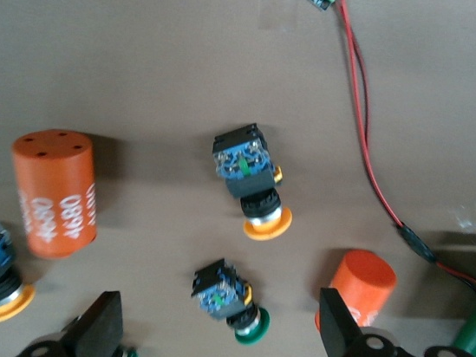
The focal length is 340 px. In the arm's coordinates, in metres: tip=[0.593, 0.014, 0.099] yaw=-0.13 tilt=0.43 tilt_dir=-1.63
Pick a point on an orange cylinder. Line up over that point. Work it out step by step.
Orange cylinder: at (53, 159)
Where the gripper would land: (224, 178)
Offset right in the picture ≈ -0.102 m
Offset up in the picture ≈ 0.042 m
Picture right, in the arm's axes = (cos(yaw), sin(yaw)) = (cos(-0.13), sin(-0.13)) = (0.992, -0.130)
Picture up, in the arm's axes = (-sin(yaw), cos(yaw)) = (0.130, 0.992)
Move = offset right * picture right + offset up * picture up = -0.102 * (0.992, -0.130) + 0.042 * (0.130, 0.992) = (-0.096, 0.055) m
New position = tip + move = (0.593, 0.014) + (-0.096, 0.055) = (0.497, 0.069) m
Length of the move = sqrt((-0.096)^2 + 0.055^2) = 0.111 m
Lined up already (within 0.02 m)? 0.111 >= 0.02, so no
